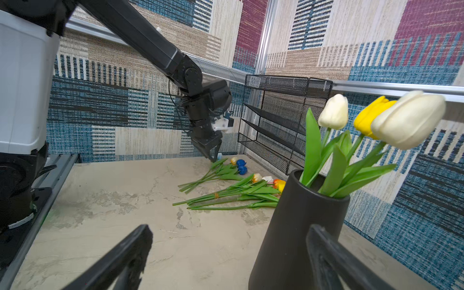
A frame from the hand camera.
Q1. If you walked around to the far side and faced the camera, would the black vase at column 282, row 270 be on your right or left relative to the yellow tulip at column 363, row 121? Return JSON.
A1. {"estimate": "right"}

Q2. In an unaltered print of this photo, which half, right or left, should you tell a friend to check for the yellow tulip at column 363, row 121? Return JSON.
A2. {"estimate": "right"}

